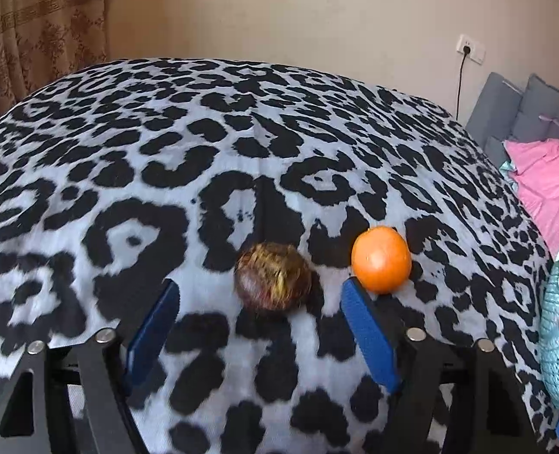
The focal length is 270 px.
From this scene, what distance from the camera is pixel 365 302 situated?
0.317ft

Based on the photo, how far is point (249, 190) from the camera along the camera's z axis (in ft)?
0.586

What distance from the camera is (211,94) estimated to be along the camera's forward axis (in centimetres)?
25.7

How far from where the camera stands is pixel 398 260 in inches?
5.58

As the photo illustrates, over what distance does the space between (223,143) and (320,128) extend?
10.4cm

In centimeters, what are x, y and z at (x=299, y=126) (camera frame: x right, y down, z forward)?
(2.1, -9.9, 24.8)

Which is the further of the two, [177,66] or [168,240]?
[177,66]

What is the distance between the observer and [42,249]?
0.388ft

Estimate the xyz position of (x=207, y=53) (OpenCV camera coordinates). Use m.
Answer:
(-0.262, -0.657, 0.821)

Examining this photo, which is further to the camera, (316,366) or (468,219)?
(468,219)

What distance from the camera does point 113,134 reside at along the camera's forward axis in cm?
19.1

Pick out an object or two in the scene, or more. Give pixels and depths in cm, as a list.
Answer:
- leopard-print bed (177, 168): 17.8 cm

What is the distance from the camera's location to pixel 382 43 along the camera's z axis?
79.4 cm

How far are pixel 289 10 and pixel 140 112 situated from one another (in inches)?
33.05

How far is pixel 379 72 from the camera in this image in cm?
88.3

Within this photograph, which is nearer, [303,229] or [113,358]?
[113,358]

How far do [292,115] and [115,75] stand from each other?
0.245 meters

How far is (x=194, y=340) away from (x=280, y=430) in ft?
0.208
